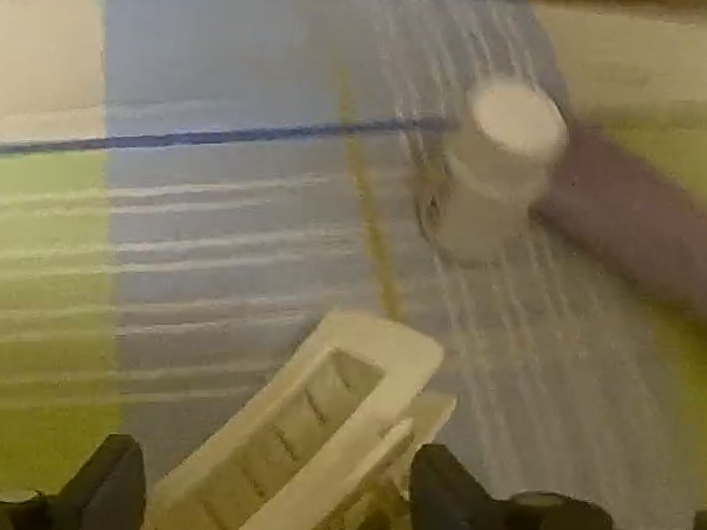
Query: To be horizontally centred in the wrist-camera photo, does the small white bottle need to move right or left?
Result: left
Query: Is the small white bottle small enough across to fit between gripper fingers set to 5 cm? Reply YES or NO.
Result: YES.
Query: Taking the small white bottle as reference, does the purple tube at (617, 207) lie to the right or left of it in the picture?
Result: right
